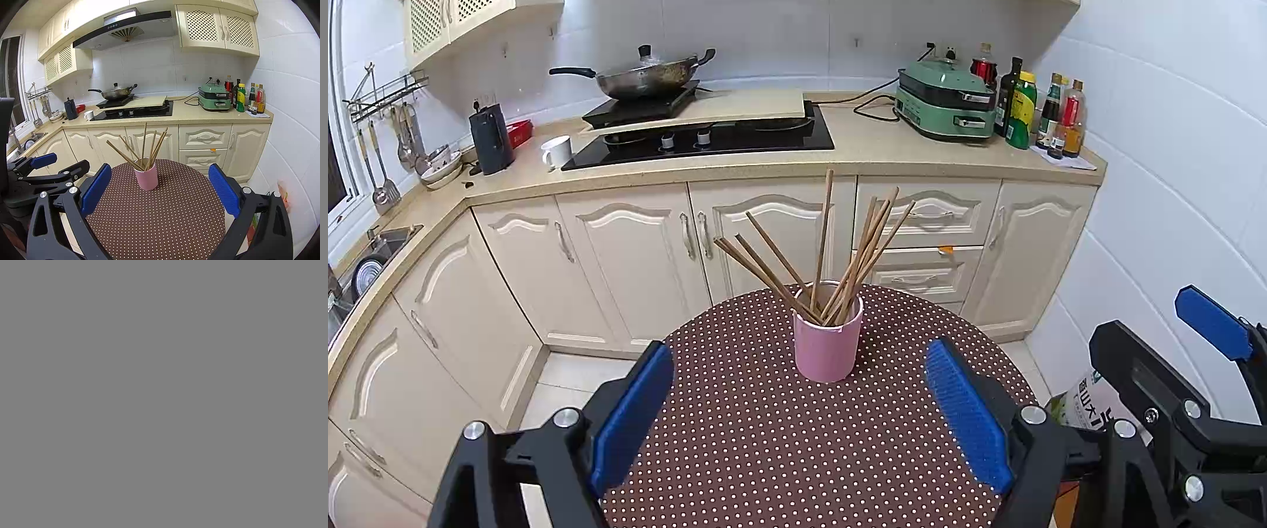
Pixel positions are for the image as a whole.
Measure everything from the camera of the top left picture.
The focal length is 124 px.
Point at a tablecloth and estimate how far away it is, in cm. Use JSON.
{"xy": [156, 220], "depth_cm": 32.2}
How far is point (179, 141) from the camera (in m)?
0.917
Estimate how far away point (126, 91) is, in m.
1.054
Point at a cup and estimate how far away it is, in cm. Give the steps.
Location: (147, 178)
Endpoints: (137, 180), (157, 175)
Size in pixels = sqrt((157 - 137)^2 + (180 - 175)^2) = 21 px
Physical size: about 7.6 cm
Distance from the camera = focal length * physical size / size in pixels = 124 * 7.6 / 21 = 44.9 cm
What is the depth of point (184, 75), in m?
1.208
